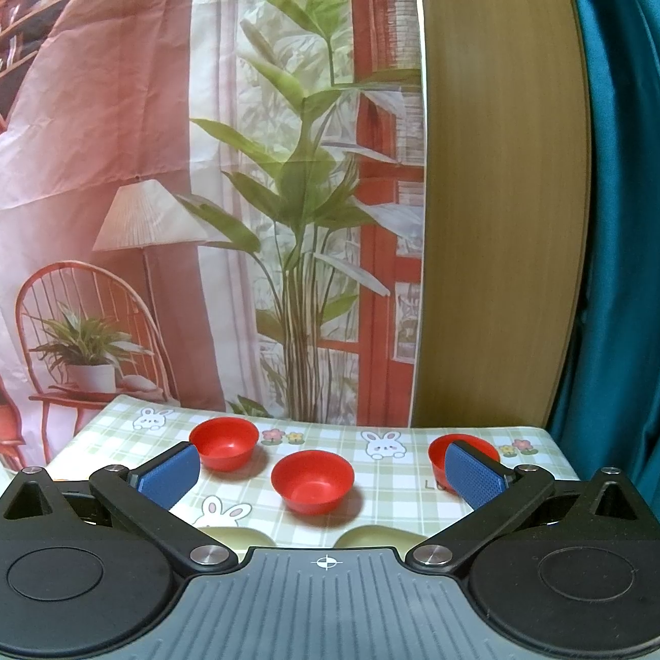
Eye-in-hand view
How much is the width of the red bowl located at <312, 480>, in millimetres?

I'd put it at 115 millimetres.

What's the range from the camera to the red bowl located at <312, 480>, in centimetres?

Approximately 56.0 centimetres.

